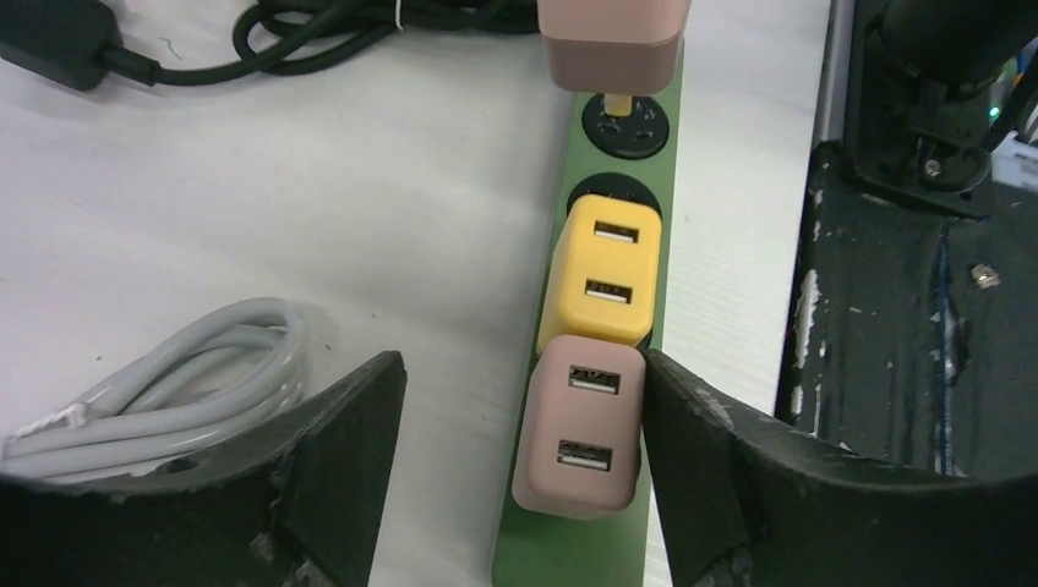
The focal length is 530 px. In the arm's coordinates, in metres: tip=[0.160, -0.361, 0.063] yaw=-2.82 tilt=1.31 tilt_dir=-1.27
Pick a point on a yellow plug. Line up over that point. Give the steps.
Yellow plug: at (600, 296)
Spot straight below the gripper: (512, 405)
Offset right in the picture ≈ 0.020 m
Offset up in the picture ≈ 0.012 m
Picture right, in the arm's axes = (cos(yaw), sin(yaw)) = (cos(-2.82), sin(-2.82)) = (-0.949, -0.316)
Picture up, in the arm's axes = (-sin(yaw), cos(yaw)) = (0.316, -0.949)
Move = offset right × picture right + offset up × picture up = 0.020 × (-0.949, -0.316) + 0.012 × (0.316, -0.949) = (-0.015, -0.018) m
New position = tip + move = (0.160, -0.361) + (-0.015, -0.018) = (0.145, -0.379) m
Length of the move = √((-0.015)² + (-0.018)²) = 0.023 m
Lined up already (within 0.02 m)? 0.023 ≥ 0.02, so no
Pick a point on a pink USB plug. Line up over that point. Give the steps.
Pink USB plug: at (578, 461)
Spot straight below the gripper: (512, 405)
Offset right in the picture ≈ 0.012 m
Offset up in the picture ≈ -0.029 m
Picture right, in the arm's axes = (cos(yaw), sin(yaw)) = (cos(-2.82), sin(-2.82)) = (-0.949, -0.316)
Picture up, in the arm's axes = (-sin(yaw), cos(yaw)) = (0.316, -0.949)
Move = offset right × picture right + offset up × picture up = 0.012 × (-0.949, -0.316) + (-0.029) × (0.316, -0.949) = (-0.021, 0.024) m
New position = tip + move = (0.160, -0.361) + (-0.021, 0.024) = (0.139, -0.337) m
Length of the move = √((-0.021)² + 0.024²) = 0.032 m
Lined up already (within 0.02 m)? 0.032 ≥ 0.02, so no
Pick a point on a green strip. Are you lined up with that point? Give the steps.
Green strip: at (556, 550)
Spot straight below the gripper: (512, 405)
Offset right in the picture ≈ 0.012 m
Offset up in the picture ≈ -0.049 m
Picture right, in the arm's axes = (cos(yaw), sin(yaw)) = (cos(-2.82), sin(-2.82)) = (-0.949, -0.316)
Picture up, in the arm's axes = (-sin(yaw), cos(yaw)) = (0.316, -0.949)
Move = offset right × picture right + offset up × picture up = 0.012 × (-0.949, -0.316) + (-0.049) × (0.316, -0.949) = (-0.027, 0.043) m
New position = tip + move = (0.160, -0.361) + (-0.027, 0.043) = (0.133, -0.318) m
Length of the move = √((-0.027)² + 0.043²) = 0.051 m
Lined up (within 0.02 m)? 0.051 ≥ 0.02, so no
